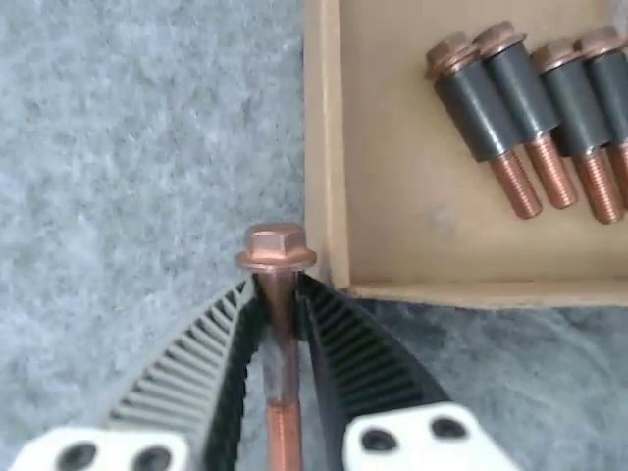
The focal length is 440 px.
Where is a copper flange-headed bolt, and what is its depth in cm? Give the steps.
Position in the image: (465, 88)
Edge pixels: (441, 41), (537, 214)
Apparent span = sqrt((537 - 441)**2 + (214 - 41)**2) = 198 px
Real span ~ 8.0 cm
Distance = focal length * real span / apparent span = 440 * 8.0 / 198 = 17.8 cm
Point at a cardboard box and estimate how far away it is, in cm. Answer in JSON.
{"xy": [410, 221], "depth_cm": 17.9}
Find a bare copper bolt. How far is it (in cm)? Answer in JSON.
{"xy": [278, 254], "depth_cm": 11.4}
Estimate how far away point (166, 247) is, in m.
0.159
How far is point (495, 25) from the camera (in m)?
0.197
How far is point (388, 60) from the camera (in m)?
0.186
